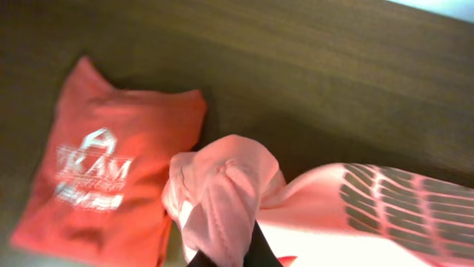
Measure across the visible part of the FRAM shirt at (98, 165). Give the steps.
Actual span ≈ 16.7 cm
Edge pixels: (45, 150), (163, 185)
Span in pixels = √((163 - 45)² + (185 - 150)²) = 123 px
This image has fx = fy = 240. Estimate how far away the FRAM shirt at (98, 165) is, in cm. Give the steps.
Depth = focal length · actual span / span in pixels = 240 · 16.7 / 123 = 32.6 cm
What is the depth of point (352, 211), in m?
0.29
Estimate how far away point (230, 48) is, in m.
0.37
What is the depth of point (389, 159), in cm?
34.8
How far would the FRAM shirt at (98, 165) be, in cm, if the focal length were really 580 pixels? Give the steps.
Depth = focal length · actual span / span in pixels = 580 · 16.7 / 123 = 78.7 cm
